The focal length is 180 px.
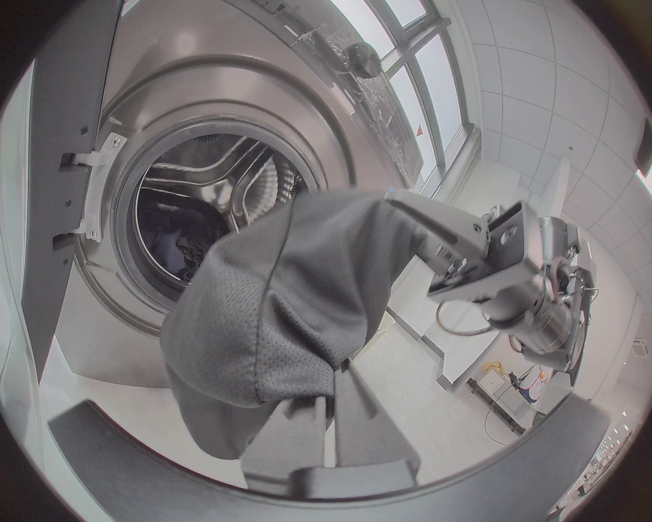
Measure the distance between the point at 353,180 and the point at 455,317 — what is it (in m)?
2.431

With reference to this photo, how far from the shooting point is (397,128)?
0.873 ft

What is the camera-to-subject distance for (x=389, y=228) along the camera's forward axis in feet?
0.389

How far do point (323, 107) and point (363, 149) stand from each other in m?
0.099

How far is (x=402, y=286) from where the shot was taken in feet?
7.742

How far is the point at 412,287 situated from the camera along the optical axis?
2.289 meters

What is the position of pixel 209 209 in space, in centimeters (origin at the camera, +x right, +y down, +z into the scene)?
(-31.8, -14.0, 41.7)

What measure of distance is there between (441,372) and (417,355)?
0.332 meters

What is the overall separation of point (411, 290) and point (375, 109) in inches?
95.76

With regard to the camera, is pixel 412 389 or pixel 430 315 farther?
pixel 430 315

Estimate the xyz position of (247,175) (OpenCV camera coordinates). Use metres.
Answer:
(-0.217, -0.235, 0.434)

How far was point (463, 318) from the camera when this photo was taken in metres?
1.830

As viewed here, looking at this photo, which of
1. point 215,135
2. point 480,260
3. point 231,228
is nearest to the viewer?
point 480,260

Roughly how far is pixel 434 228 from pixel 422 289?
96.76 inches

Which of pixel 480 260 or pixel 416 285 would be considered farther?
pixel 416 285

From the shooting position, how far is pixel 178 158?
0.315 metres

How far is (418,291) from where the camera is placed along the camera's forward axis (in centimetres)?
221.3

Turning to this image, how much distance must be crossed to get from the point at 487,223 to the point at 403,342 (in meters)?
2.106

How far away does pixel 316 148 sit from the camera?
23.3 centimetres

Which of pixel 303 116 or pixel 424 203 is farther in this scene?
pixel 303 116

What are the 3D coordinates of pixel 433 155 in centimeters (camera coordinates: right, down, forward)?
(126.4, -123.8, 168.9)

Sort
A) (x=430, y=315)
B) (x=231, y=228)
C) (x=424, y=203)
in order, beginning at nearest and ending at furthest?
(x=424, y=203) → (x=231, y=228) → (x=430, y=315)

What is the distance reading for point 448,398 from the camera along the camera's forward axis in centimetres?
110.3
